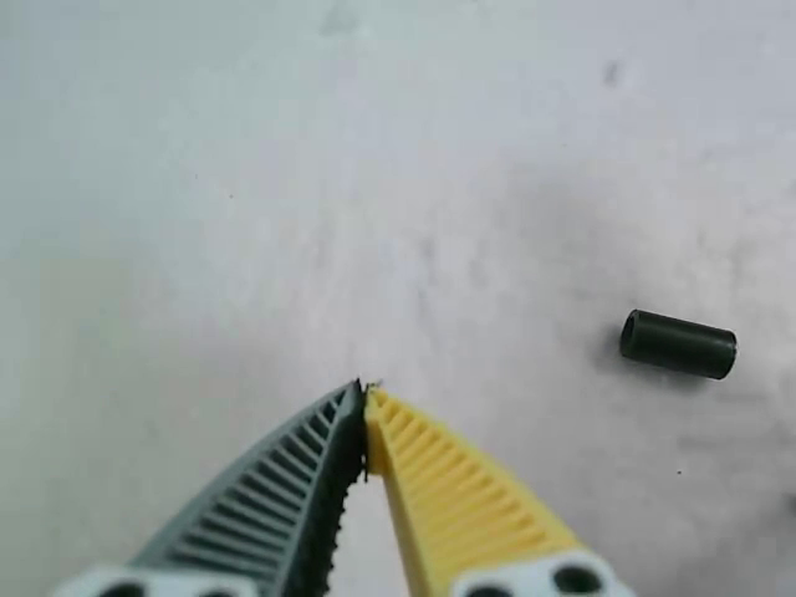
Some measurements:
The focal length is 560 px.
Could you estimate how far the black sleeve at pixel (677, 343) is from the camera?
20.3 cm
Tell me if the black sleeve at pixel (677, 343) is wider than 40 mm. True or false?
false
